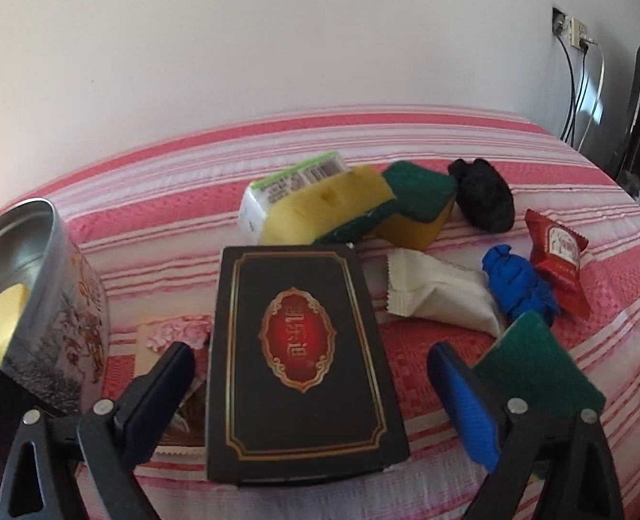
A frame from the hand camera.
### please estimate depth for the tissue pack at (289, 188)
15.3 cm

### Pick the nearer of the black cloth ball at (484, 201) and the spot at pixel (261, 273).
the spot at pixel (261, 273)

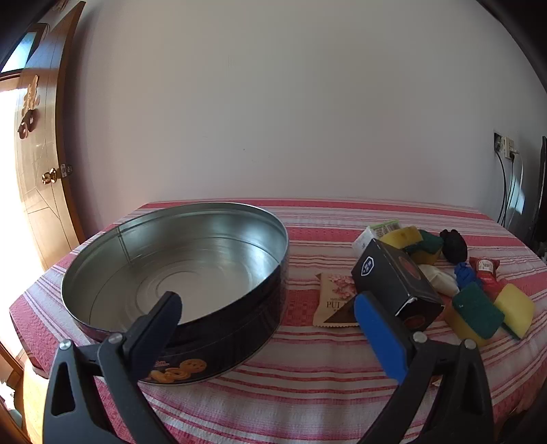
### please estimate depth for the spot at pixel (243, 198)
58.5 cm

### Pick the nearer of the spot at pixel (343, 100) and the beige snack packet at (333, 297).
the beige snack packet at (333, 297)

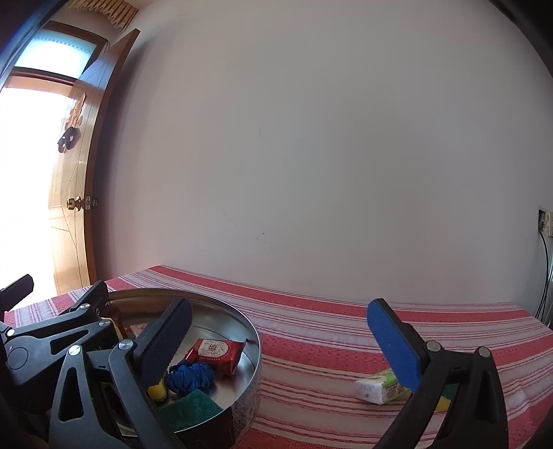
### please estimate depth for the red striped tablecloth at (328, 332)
32.7 cm

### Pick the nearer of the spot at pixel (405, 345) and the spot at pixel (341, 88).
the spot at pixel (405, 345)

